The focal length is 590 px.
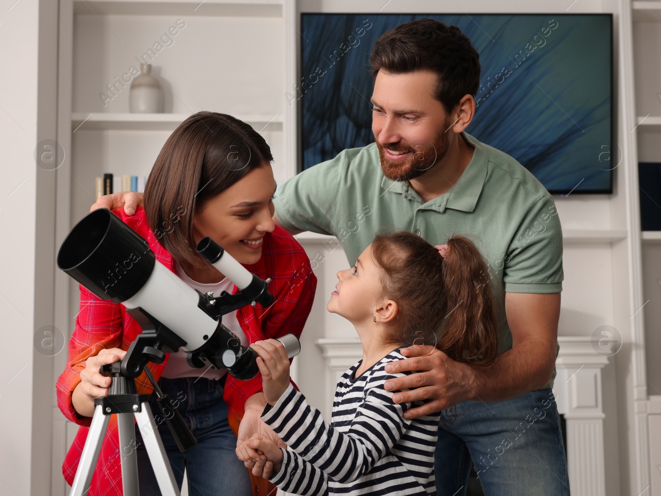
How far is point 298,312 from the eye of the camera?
1.32 metres

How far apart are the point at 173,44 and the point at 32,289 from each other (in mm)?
1277

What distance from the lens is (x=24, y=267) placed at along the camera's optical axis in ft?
7.48

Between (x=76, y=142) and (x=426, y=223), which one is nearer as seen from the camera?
(x=426, y=223)

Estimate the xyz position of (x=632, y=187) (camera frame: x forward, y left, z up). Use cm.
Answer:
(267, -136, 27)

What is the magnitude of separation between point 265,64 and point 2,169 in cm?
122

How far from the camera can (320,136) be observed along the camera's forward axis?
2664 mm

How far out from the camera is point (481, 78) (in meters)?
2.73

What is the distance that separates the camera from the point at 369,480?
40.5 inches

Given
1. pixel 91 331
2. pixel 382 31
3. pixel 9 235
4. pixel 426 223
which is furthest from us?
pixel 382 31

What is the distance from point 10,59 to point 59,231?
72 cm

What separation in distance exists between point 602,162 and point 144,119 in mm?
2089

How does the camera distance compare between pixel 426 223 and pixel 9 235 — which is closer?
pixel 426 223

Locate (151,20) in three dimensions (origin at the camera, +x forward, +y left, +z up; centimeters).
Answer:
(274, 83, 106)

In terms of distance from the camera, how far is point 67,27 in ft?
8.57

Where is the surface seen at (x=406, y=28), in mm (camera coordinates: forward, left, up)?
(1471, -189, 547)

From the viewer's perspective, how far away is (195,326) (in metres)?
0.88

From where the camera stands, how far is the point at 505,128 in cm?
274

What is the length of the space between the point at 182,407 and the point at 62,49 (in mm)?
2033

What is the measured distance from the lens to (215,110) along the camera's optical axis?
2.75 m

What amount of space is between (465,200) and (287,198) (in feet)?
1.55

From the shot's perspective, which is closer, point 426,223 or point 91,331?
point 91,331

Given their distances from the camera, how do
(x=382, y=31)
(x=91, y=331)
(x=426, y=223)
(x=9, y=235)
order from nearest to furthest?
1. (x=91, y=331)
2. (x=426, y=223)
3. (x=9, y=235)
4. (x=382, y=31)
